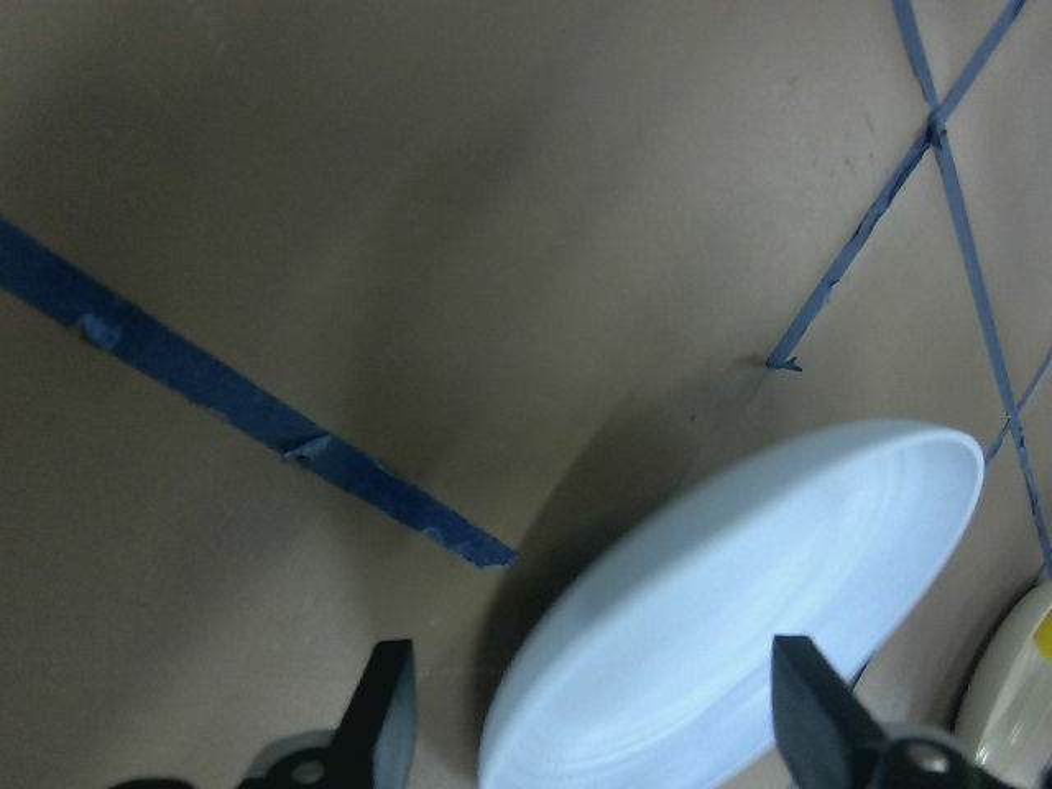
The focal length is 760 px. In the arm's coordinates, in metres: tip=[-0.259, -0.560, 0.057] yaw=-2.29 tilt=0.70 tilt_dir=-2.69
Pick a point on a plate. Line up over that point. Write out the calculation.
Plate: at (738, 607)
Going straight down, the gripper lands at: (433, 544)
Error right in the image ≈ 0.131 m
Error up in the image ≈ -0.075 m
Image right, in the arm's axes = (cos(yaw), sin(yaw)) = (cos(-2.29), sin(-2.29)) = (-0.659, -0.752)
Image up, in the arm's axes = (-sin(yaw), cos(yaw)) = (0.752, -0.659)
Move = error right × image right + error up × image up = 0.131 × (-0.659, -0.752) + (-0.075) × (0.752, -0.659) = (-0.143, -0.049) m
New position = tip + move = (-0.259, -0.560) + (-0.143, -0.049) = (-0.402, -0.609) m
Length of the move = √((-0.143)² + (-0.049)²) = 0.151 m
Lined up before the move (within 0.02 m)? 0.151 ≥ 0.02, so no
